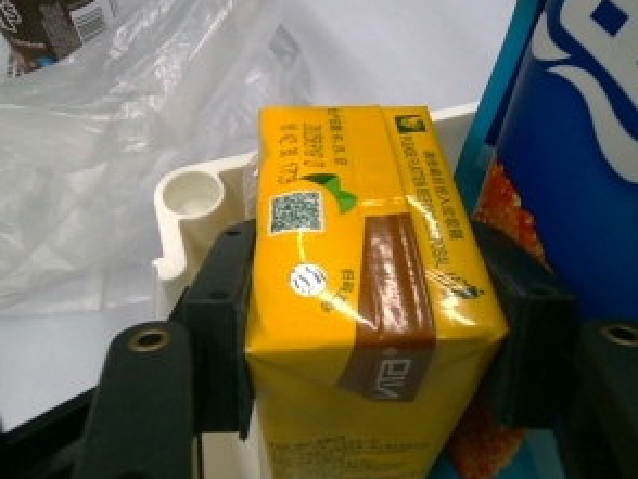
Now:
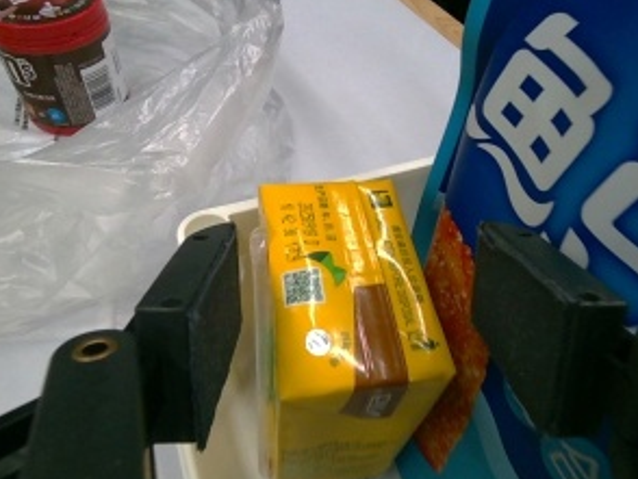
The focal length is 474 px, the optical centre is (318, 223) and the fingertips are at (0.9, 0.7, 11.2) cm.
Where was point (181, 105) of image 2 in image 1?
[159, 34]
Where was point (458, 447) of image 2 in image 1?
[505, 473]
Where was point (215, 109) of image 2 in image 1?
[201, 38]
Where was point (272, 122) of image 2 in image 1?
[285, 70]
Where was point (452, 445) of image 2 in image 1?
[496, 469]
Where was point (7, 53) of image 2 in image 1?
out of view
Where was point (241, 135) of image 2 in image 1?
[244, 80]
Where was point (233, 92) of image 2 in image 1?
[224, 16]
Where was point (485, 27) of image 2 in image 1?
out of view
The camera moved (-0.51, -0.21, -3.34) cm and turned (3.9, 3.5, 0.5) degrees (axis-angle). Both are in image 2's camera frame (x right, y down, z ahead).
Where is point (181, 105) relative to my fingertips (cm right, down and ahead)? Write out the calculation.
Match in image 1: (159, 34)
Lens distortion: small
With the camera's turn undone = (159, 34) rotated by (-3.9, -3.5, -0.5) degrees = (129, 68)
Disparity in x = 129 − 181 = -52 px
Pixels from centre = 129 − 318 = -189 px
Depth = (focal length × move right − pixels from centre × move ahead) / disparity = (474 × (-0.51) − (-189) × (-3.34)) / (-52) = (-241.74 − 631.26) / (-52) = -873 / (-52) = 16.8 cm
Right of the camera = (x − centre x) × depth / focal length = (181 − 318) × 16.8 / 474 = -4.9 cm
Down from the camera = (y − centre y) × depth / focal length = (105 − 223) × 16.8 / 474 = -4.2 cm
Offset = (right, down, depth) − fingertips = (-4.9, -4.2, 16.8) − (0.9, 0.7, 11.2) = (-5.8, -4.9, 5.6) cm
Between the fingers? no
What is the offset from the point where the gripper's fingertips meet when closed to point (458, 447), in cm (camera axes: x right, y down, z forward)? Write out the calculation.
Match in image 1: (505, 473)
Lens distortion: small
With the camera's turn undone = (505, 473) rotated by (-3.9, -3.5, -0.5) degrees = (481, 508)
Disparity in y = 508 − 447 = 61 px
Pixels from centre = 508 − 223 = 285 px
Depth = (focal length × move down − pixels from centre × move ahead) / disparity = (474 × (-0.21) − 285 × (-3.34)) / 61 = (-99.54 − (-951.9)) / 61 = 852.36 / 61 = 14.0 cm
Right of the camera = (x − centre x) × depth / focal length = (458 − 318) × 14.0 / 474 = 4.1 cm
Down from the camera = (y − centre y) × depth / focal length = (447 − 223) × 14.0 / 474 = 6.6 cm
Offset = (right, down, depth) − fingertips = (4.1, 6.6, 14.0) − (0.9, 0.7, 11.2) = (3.2, 5.9, 2.8) cm
Between the fingers? no
